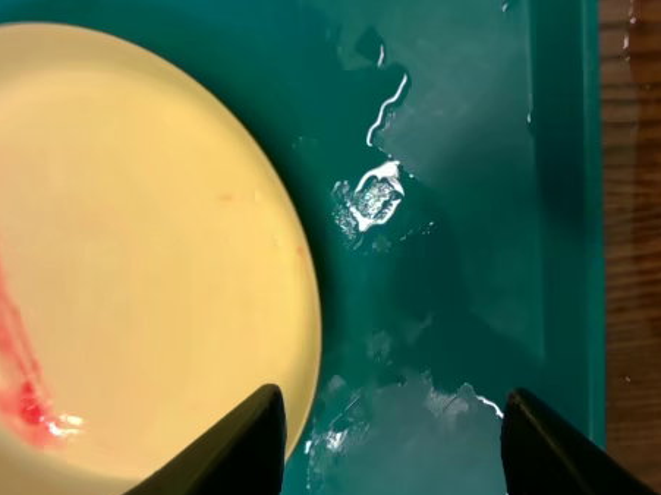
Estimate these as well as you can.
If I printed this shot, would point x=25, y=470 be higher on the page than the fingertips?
No.
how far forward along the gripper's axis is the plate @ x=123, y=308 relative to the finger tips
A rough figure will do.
Close to 8 cm.
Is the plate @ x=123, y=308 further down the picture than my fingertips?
No.
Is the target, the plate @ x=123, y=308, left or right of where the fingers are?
Looks like left.
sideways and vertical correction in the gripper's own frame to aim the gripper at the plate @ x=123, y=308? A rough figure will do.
Move 10 cm to the left and 3 cm down.
